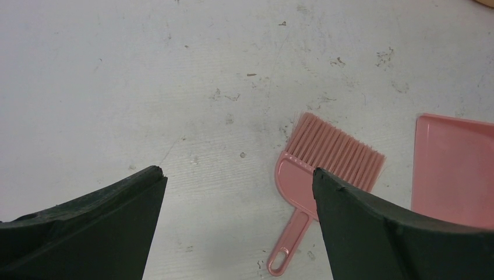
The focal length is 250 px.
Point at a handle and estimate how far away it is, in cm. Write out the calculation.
Position in the image: (300, 221)
Edge pixels: (279, 239), (296, 248)
Size in pixels = sqrt((296 - 279)**2 + (248 - 239)**2) = 19 px
Actual size ~ 2.2 cm
Distance from the camera = focal length * actual size / size in pixels = 250 * 2.2 / 19 = 28.9 cm
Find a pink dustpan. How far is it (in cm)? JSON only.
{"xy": [453, 160], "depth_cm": 32.9}
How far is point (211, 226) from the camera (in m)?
0.298
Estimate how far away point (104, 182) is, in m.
0.303
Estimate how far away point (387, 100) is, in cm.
34.2
